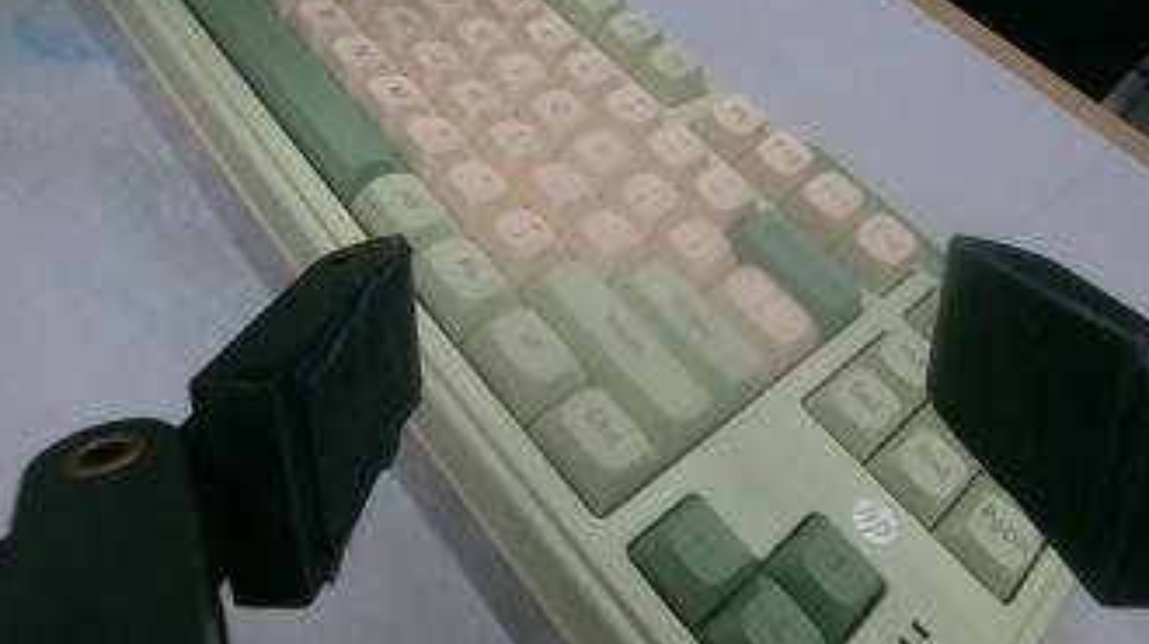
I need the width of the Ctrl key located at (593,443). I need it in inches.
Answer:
Probably around 1 inch.
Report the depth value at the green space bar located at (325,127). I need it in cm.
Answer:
About 19 centimetres.
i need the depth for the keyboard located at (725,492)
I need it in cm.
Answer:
Roughly 16 centimetres from the viewpoint.
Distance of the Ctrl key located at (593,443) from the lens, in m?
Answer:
0.15 metres or so.
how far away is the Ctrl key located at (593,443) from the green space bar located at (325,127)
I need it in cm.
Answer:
~10 centimetres
